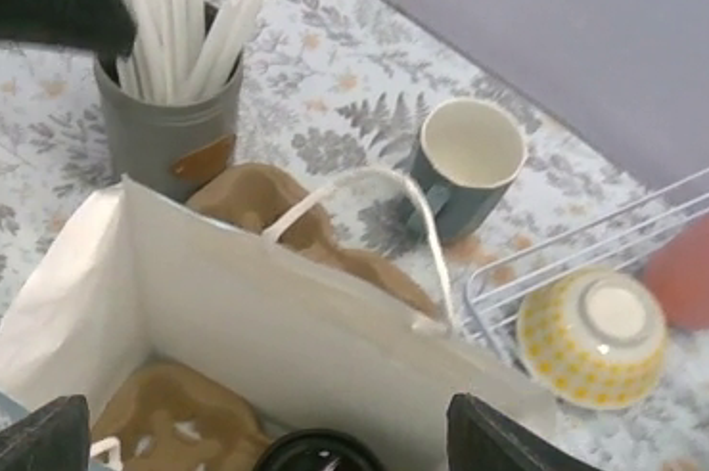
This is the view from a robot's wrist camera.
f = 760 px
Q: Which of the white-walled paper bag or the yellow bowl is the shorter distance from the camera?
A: The white-walled paper bag.
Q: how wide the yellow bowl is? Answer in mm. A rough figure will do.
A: 106 mm.
